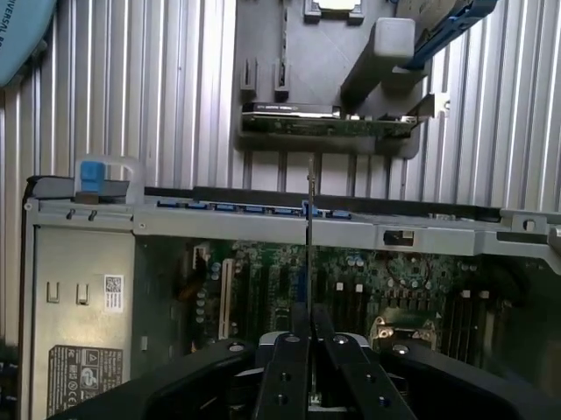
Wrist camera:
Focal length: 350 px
the motherboard at (351, 280) depth (from camera): 377 mm
true distance the power supply at (80, 306) to point (113, 60): 284 mm
spatial distance point (135, 36) to the motherboard at (351, 280): 361 mm
the power supply at (80, 306) depth estimate: 229 mm
line length point (414, 321) to point (278, 66): 314 mm
point (113, 60) observed depth: 382 mm
point-to-point distance point (253, 197)–point (196, 320): 149 mm
